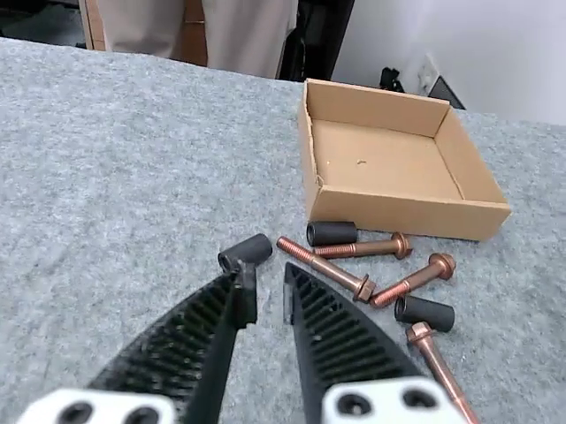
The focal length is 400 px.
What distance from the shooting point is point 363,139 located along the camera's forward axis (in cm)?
42.4

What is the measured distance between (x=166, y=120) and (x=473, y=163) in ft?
1.000

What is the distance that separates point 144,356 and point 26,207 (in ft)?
0.967

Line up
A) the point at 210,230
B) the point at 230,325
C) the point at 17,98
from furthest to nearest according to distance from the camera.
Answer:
the point at 17,98, the point at 210,230, the point at 230,325

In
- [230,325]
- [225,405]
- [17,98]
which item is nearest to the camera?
[230,325]

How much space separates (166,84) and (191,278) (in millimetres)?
290

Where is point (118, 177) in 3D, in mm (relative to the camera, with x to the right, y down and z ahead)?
(-136, -27, 362)

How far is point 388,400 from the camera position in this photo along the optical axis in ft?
0.247

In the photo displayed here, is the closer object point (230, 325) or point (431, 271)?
point (230, 325)

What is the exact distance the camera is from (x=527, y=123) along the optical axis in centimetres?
47.2

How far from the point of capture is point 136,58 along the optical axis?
1.737ft

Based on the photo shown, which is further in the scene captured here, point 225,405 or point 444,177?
point 444,177

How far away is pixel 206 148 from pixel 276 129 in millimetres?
79

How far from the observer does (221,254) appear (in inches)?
11.25

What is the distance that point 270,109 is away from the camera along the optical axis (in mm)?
453

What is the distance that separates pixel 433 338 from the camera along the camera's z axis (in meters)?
0.260

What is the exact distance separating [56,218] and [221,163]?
0.147m

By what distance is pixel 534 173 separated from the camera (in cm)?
40.1

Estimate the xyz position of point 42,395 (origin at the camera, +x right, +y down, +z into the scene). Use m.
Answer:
(-0.126, 0.104, 0.222)

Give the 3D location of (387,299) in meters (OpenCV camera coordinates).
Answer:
(0.080, 0.063, 0.273)

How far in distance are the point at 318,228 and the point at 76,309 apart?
6.85 inches

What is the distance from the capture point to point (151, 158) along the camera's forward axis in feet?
1.259

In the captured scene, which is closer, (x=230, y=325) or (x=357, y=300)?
(x=230, y=325)
